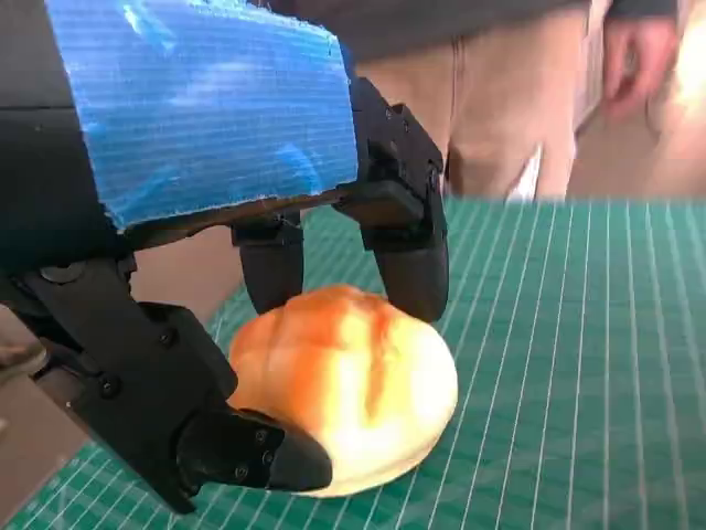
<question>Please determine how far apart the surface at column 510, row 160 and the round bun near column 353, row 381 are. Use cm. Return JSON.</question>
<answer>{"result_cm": 44.2}</answer>
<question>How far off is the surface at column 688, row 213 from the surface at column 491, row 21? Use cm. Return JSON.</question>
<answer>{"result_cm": 27.1}</answer>
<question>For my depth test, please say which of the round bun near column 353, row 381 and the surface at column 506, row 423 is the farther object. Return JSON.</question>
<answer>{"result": "surface at column 506, row 423"}</answer>
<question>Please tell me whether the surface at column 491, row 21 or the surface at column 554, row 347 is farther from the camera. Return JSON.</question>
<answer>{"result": "surface at column 491, row 21"}</answer>
